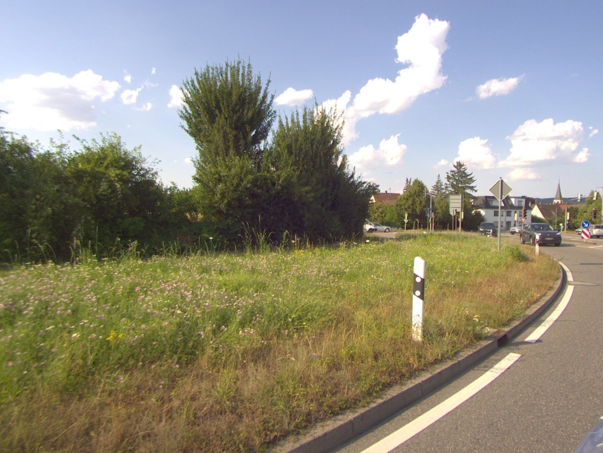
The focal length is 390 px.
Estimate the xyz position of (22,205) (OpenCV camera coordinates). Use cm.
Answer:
(-716, -52, 996)

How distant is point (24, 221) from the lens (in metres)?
10.1

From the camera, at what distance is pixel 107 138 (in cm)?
1376

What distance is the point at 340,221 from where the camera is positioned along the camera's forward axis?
24140mm

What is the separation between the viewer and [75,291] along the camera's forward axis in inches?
193

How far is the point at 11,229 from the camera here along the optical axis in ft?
34.3

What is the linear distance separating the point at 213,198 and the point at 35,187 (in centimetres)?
676

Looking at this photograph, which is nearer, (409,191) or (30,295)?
(30,295)

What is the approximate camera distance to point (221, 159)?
58.3 feet

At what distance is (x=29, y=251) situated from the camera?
10576mm

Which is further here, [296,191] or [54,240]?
[296,191]

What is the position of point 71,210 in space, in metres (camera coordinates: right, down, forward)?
(-6.46, -0.44, 10.90)

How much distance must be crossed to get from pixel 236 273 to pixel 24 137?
1192cm

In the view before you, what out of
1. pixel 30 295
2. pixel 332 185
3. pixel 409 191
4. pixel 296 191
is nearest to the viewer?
pixel 30 295

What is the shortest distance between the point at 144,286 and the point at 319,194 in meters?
16.2

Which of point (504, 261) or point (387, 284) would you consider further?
point (504, 261)

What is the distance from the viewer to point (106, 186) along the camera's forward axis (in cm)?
1261

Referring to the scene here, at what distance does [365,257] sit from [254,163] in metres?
11.3

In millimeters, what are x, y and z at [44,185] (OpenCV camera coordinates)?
(-7096, -1080, 10713)

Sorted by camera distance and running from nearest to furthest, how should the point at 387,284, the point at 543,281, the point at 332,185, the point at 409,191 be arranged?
the point at 387,284 → the point at 543,281 → the point at 332,185 → the point at 409,191

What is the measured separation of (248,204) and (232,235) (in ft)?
4.90

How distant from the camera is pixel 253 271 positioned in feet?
25.1

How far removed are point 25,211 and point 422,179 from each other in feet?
240
